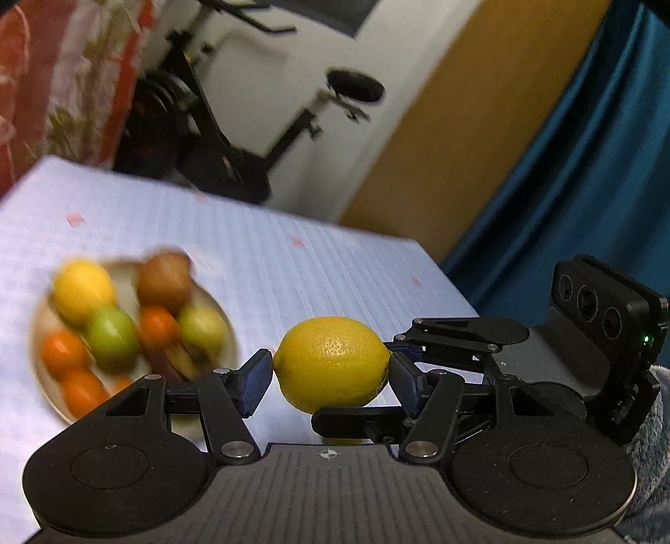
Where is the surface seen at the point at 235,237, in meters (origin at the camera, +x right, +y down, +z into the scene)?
(-0.135, -0.060, 0.421)

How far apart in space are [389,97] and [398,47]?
0.24 metres

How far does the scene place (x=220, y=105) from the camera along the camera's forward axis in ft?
3.84

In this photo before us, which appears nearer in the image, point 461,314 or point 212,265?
point 212,265

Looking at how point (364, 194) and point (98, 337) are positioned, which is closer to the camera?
point (98, 337)

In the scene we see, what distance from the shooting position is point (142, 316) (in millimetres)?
206

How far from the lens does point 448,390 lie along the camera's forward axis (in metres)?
0.09

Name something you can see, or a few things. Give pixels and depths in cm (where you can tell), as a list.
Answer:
- blue curtain (586, 168): 51.3 cm
- yellow lemon (333, 363): 13.7 cm
- beige plate (44, 377)
- exercise bike (210, 138)

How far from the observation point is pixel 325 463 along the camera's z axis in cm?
5.5

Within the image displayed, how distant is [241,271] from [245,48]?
121.3 centimetres

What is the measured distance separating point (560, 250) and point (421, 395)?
687 millimetres

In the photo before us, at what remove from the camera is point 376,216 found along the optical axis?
0.81m

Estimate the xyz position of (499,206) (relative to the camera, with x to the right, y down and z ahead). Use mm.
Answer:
(440, -194, 727)

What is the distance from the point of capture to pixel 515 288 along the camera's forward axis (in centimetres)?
67.5

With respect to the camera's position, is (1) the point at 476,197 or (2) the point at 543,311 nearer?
(2) the point at 543,311

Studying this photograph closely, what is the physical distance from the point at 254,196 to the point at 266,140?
12.89 inches

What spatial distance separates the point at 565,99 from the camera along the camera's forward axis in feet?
1.75

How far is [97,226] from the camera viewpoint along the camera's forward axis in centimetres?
29.2
